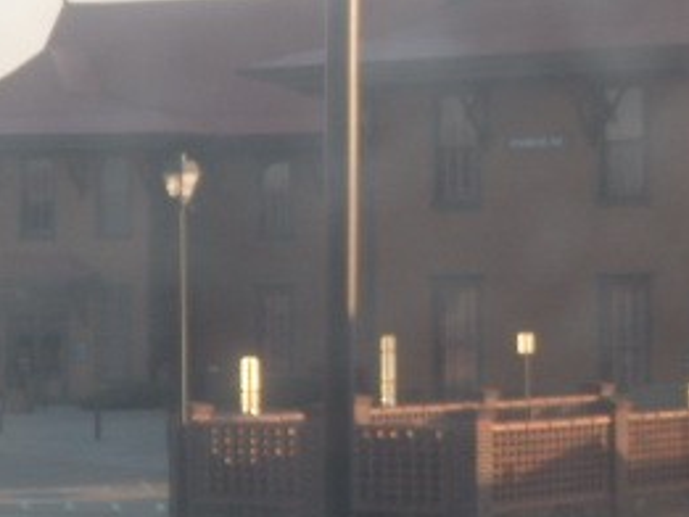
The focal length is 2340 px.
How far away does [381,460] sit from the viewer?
26.4 m

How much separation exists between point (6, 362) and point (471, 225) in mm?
18382

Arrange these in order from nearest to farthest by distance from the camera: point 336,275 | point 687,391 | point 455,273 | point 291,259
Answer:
point 336,275 → point 687,391 → point 455,273 → point 291,259

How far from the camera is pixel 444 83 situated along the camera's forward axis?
4323 cm

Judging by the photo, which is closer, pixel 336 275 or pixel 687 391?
pixel 336 275

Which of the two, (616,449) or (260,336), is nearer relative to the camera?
(616,449)

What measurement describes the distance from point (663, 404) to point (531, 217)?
299 inches

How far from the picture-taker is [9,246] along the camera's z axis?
58645 millimetres

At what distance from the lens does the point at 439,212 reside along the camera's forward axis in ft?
144

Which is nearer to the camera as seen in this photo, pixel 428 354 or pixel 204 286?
pixel 428 354

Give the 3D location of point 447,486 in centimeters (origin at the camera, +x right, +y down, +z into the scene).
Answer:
(112, 247, 2547)

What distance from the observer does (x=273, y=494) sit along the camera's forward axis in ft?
87.9

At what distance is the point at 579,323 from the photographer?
42.2 m

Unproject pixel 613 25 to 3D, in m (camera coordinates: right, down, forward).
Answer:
(4.81, -4.18, 41.59)

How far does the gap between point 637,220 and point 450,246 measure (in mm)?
4011

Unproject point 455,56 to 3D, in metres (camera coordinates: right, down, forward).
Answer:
(2.01, -3.68, 42.51)

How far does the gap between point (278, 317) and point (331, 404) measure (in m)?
46.5

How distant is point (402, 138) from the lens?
4421 centimetres

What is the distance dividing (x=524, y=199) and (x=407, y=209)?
2500mm

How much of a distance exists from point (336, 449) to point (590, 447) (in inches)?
734

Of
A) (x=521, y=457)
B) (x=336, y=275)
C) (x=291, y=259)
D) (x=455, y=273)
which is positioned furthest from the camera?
(x=291, y=259)

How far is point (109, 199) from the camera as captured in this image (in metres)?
58.3

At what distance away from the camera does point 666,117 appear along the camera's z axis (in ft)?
134
